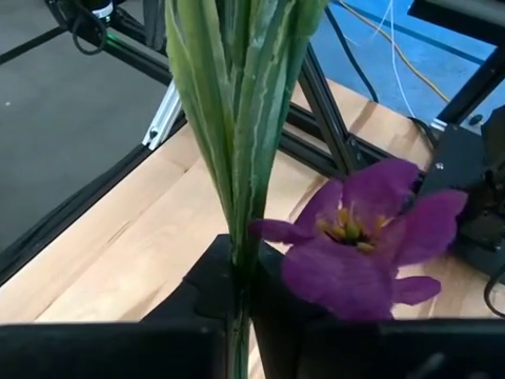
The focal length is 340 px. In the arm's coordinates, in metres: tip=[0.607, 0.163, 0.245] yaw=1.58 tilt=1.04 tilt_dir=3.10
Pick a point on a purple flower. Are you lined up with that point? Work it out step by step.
Purple flower: at (362, 237)
Where the gripper would land if it went straight down: (244, 248)
Offset right in the image: about 0.022 m
Offset up in the image: about -0.012 m (as if seen from straight overhead; perspective puts the point's pixel above the landing spot)
Image right, in the arm's axes = (cos(yaw), sin(yaw)) = (cos(1.58), sin(1.58)) = (-0.009, 1.000)
Image up, in the arm's axes = (-sin(yaw), cos(yaw)) = (-1.000, -0.009)
Move = offset right * image right + offset up * image up = 0.022 * (-0.009, 1.000) + (-0.012) * (-1.000, -0.009) = (0.012, 0.022) m
New position = tip + move = (0.607, 0.163) + (0.012, 0.022) = (0.619, 0.185) m
Length of the move = sqrt(0.012^2 + 0.022^2) = 0.025 m
Lined up (within 0.02 m)? 0.025 >= 0.02, so no
